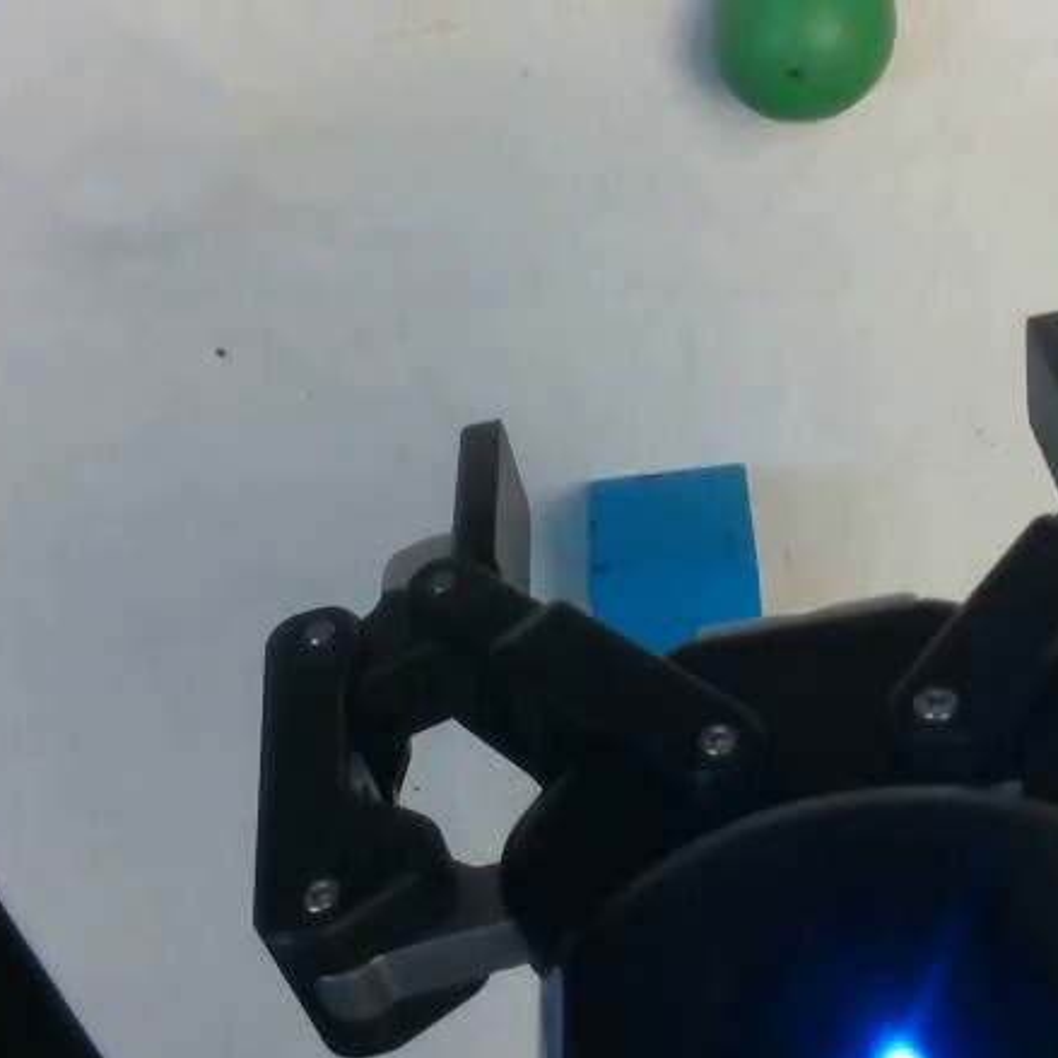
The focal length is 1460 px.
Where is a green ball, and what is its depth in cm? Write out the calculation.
Position in the image: (796, 59)
Edge pixels: (719, 60), (888, 60)
Size in the image = 888 - 719 = 169 px
Physical size ≈ 4.0 cm
Depth = focal length × physical size / size in the image = 1460 × 4.0 / 169 = 34.6 cm
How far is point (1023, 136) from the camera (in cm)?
39.4
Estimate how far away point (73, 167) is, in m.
0.405
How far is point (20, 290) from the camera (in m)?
0.427
